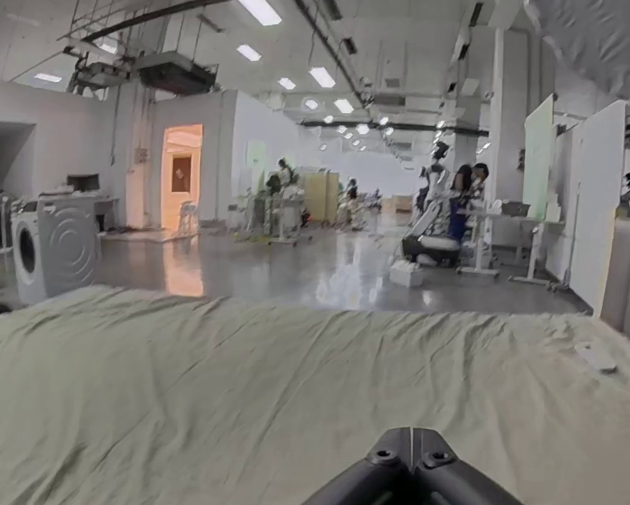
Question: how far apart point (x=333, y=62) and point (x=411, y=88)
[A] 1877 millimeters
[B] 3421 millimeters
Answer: [A] 1877 millimeters

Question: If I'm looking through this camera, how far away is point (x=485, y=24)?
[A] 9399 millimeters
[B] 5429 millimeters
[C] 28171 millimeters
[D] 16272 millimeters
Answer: [B] 5429 millimeters

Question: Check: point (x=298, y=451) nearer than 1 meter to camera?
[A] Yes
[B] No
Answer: [A] Yes

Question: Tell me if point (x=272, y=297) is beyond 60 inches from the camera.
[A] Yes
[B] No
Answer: [A] Yes

